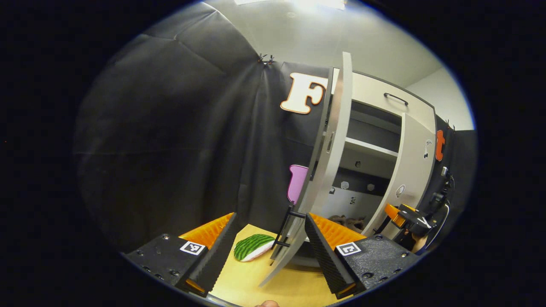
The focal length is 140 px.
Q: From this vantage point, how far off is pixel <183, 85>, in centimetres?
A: 28.8 cm
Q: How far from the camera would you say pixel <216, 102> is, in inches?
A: 18.2 in
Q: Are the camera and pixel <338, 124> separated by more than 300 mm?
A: Nope
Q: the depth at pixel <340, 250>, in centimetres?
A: 5.9 cm
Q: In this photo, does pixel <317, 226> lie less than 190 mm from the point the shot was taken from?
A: Yep
